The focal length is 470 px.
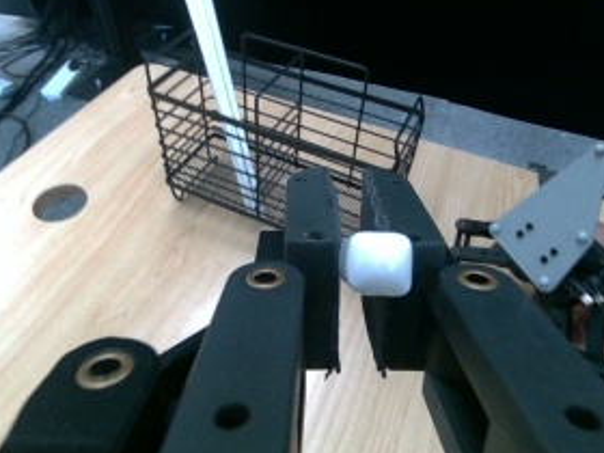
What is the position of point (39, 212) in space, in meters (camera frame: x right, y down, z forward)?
(-0.251, -0.014, 0.453)

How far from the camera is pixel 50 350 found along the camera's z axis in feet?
1.165

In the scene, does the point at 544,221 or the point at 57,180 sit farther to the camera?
the point at 57,180

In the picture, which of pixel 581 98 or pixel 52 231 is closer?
pixel 52 231

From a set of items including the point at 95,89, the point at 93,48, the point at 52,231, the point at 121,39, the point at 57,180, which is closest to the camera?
the point at 52,231

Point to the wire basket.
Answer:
(290, 141)

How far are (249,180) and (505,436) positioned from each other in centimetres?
35.7

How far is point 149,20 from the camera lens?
178.4 cm

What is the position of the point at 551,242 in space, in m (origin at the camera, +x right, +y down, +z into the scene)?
(0.149, 0.010, 0.275)

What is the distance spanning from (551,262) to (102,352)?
10.82 inches

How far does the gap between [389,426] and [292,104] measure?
394 millimetres

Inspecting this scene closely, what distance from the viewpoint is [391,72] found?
134.6 centimetres

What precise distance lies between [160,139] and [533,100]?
1.148 meters

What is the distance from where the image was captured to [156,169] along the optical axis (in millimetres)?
490

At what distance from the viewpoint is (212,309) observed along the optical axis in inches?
15.02

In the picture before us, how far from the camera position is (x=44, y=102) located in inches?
63.79

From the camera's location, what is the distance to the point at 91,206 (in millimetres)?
453

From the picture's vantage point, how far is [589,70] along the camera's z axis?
1118mm
